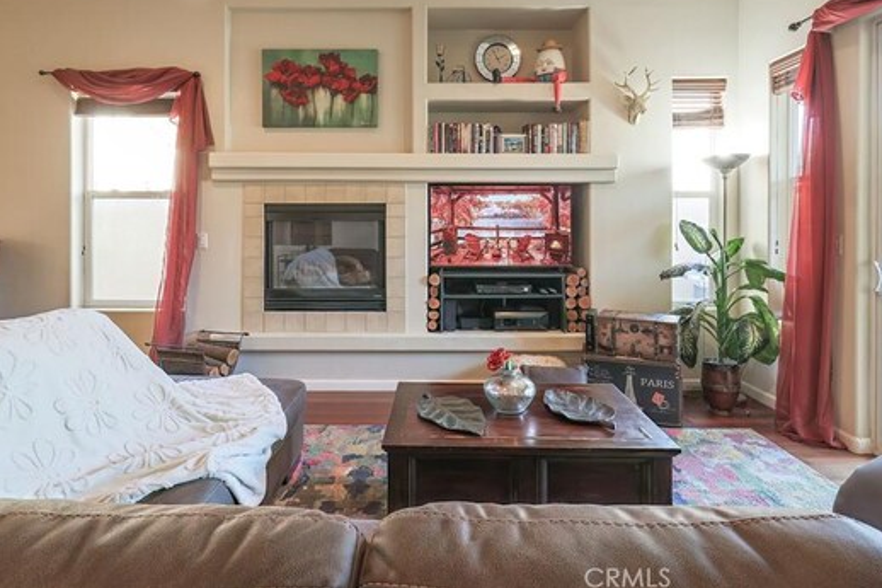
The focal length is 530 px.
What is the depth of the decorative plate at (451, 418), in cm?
209.2
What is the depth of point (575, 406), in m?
2.129
